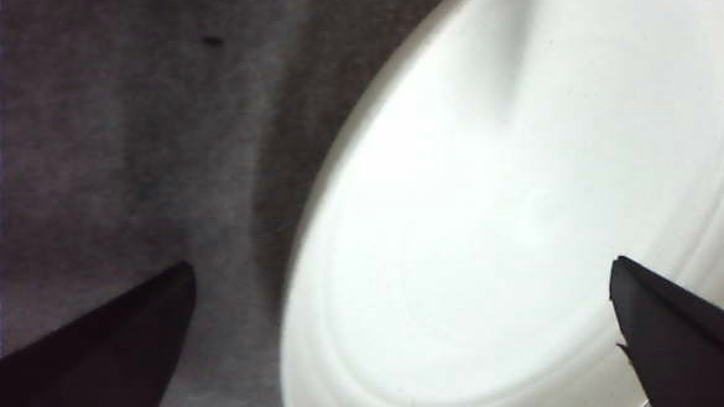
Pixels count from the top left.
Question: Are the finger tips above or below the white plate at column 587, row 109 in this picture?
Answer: below

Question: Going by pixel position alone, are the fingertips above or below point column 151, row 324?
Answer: above

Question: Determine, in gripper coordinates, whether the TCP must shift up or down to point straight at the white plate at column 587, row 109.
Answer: up

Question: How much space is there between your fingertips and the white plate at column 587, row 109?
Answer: 0.081 m

